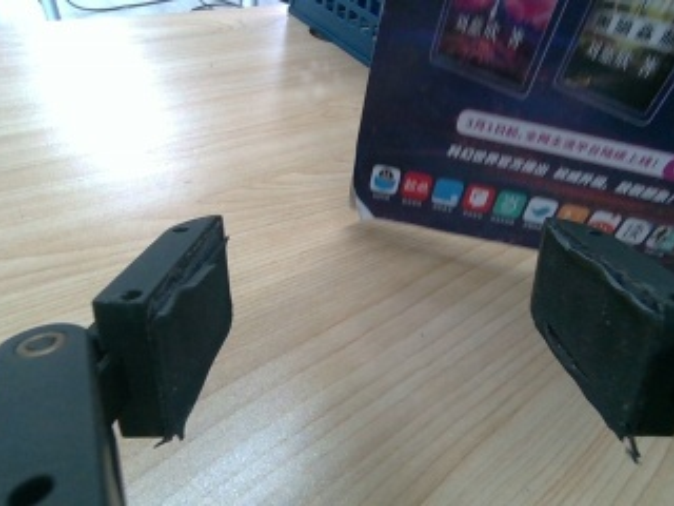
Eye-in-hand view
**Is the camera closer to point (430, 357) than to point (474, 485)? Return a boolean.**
false

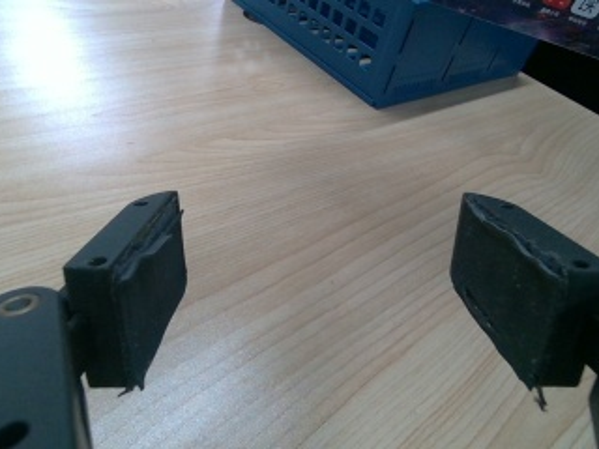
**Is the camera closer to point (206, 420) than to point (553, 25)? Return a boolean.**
true

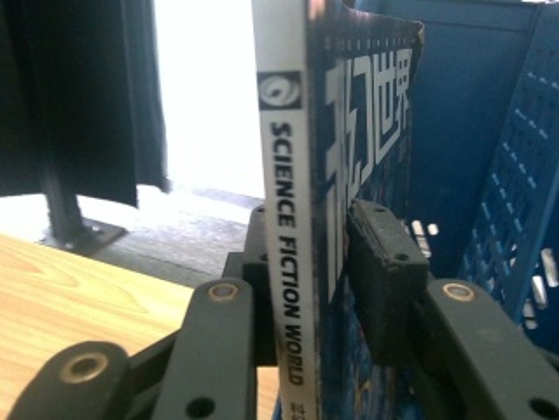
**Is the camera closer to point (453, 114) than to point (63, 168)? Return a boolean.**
true

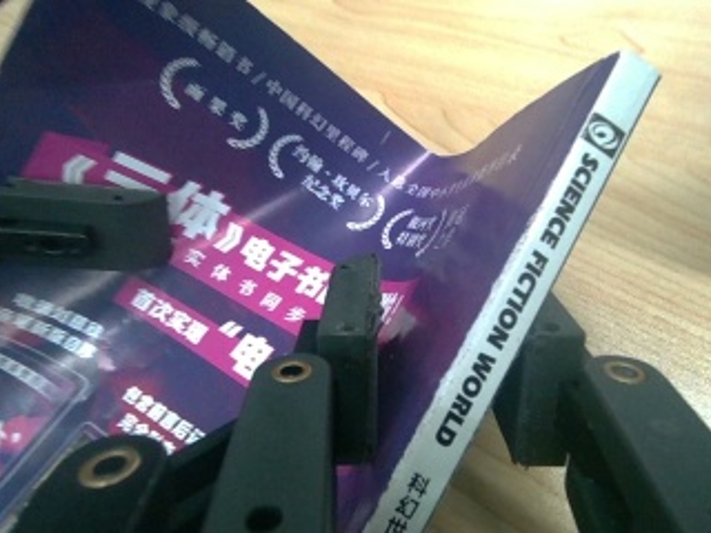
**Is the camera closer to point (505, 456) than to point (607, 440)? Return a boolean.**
false

